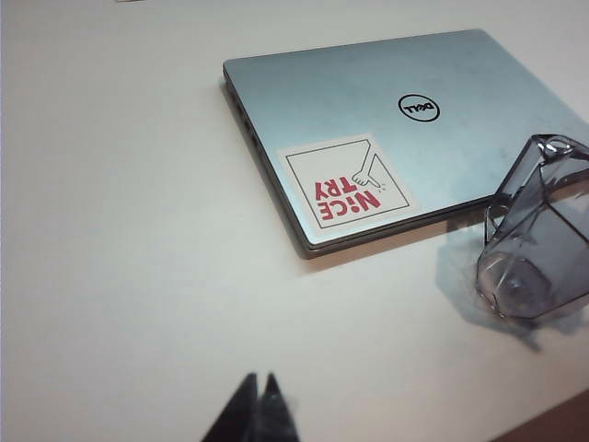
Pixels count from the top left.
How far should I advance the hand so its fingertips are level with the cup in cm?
Close to 15.5 centimeters.
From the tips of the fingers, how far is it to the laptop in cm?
Looks like 34.3 centimeters.
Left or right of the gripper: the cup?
I'm going with right.
